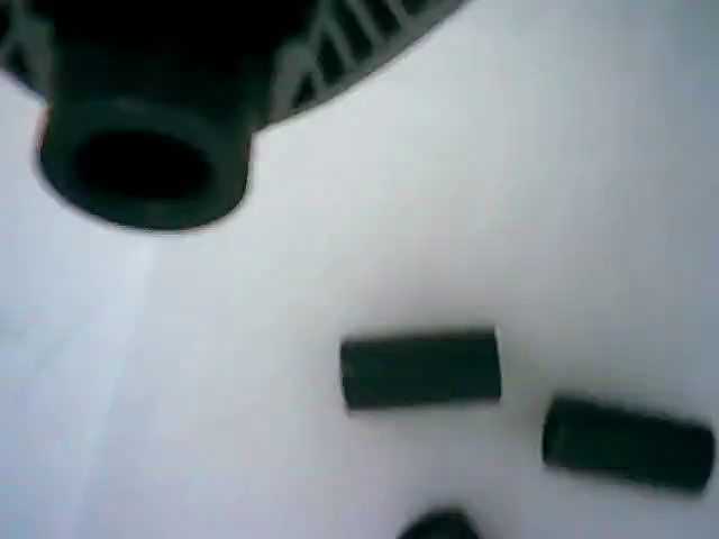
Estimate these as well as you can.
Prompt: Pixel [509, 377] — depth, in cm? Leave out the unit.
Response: 27.3

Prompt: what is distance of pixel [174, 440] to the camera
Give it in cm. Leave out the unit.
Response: 24.8

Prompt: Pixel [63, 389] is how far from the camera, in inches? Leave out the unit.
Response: 9.6

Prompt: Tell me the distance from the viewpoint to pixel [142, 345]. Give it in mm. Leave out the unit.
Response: 253

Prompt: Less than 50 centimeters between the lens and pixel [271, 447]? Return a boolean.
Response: true

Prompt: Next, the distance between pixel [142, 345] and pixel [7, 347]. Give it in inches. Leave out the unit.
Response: 2.4

